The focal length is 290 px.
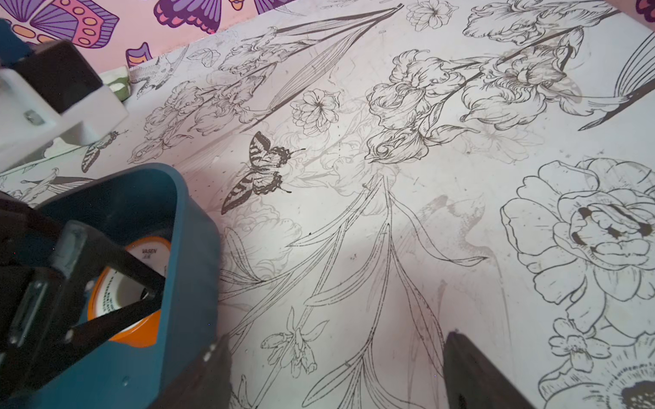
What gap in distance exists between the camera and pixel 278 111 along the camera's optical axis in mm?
315

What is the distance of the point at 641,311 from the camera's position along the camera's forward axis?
0.15 metres

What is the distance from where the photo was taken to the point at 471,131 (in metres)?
0.23

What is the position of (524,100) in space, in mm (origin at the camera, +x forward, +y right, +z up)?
(232, 165, 81)

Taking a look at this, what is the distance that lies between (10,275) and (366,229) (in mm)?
187

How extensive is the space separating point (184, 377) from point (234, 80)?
356mm

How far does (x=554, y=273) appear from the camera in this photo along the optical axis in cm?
16.9

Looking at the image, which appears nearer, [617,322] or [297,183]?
[617,322]

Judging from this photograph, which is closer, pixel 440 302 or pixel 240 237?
pixel 440 302

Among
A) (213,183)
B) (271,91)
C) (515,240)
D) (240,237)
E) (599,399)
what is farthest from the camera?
(271,91)

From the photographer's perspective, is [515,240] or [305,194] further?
[305,194]

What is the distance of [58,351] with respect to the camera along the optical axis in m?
0.14

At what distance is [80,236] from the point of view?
144 millimetres

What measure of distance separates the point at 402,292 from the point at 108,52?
58.6cm

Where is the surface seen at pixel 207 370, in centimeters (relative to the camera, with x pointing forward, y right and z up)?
(8.4, -3.3, -4.3)

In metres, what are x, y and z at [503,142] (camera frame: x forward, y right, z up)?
(0.220, 0.138, 0.046)

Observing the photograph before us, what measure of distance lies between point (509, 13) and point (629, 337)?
0.29 m

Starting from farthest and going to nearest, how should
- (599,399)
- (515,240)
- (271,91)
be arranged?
(271,91), (515,240), (599,399)

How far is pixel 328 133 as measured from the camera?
27.7 cm

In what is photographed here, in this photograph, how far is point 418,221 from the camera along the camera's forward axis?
0.688 ft

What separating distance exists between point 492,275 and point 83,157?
470 mm

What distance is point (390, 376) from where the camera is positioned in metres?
0.17

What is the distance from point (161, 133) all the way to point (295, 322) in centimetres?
28.3
